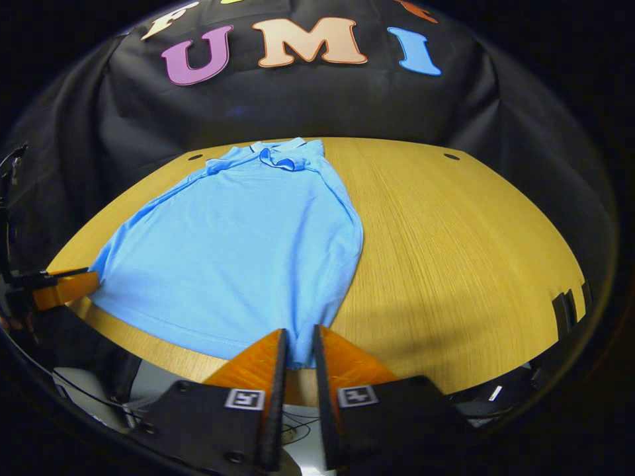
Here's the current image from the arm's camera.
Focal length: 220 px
depth to pixel (403, 282) (cm): 18.7
pixel (249, 194) observed depth (cm): 32.7
pixel (402, 291) depth (cm): 17.8
